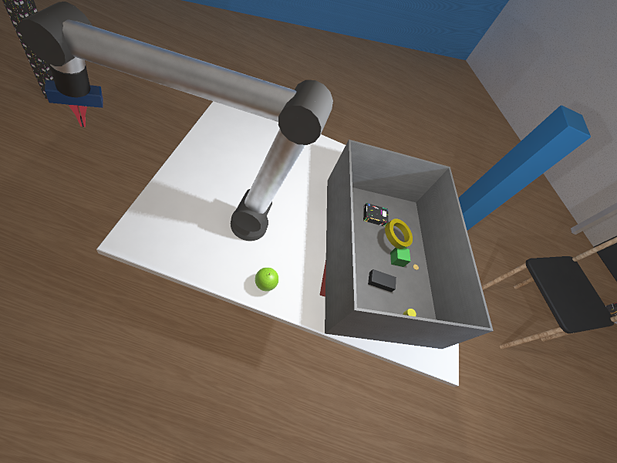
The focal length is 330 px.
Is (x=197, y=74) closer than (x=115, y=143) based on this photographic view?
Yes

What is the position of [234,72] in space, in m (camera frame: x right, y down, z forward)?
(-0.151, -0.322, 0.662)

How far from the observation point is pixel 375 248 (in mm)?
1179

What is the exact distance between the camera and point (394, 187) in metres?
1.293

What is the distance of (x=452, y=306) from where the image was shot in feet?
3.387

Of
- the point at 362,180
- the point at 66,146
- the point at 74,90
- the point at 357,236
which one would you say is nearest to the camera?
the point at 74,90

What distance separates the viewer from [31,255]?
158.4 centimetres

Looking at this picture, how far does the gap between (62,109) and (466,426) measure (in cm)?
304.5

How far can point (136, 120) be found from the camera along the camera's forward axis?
7.208ft

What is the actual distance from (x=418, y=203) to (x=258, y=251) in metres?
0.709

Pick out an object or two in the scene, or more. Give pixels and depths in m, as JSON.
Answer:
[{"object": "cube", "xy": [400, 257], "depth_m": 1.127}, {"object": "block", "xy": [382, 280], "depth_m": 1.082}, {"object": "box", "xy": [375, 214], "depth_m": 1.229}]

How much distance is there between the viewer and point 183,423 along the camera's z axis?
1.416 meters

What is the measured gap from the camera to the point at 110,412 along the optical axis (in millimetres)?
1364

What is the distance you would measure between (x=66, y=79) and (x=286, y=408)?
151.4cm

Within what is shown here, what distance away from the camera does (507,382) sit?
1.983 m

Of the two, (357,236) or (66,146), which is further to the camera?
(66,146)

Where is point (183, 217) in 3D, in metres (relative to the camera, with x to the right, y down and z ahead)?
(-0.394, -0.045, 1.025)

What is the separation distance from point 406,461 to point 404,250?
115.3 cm
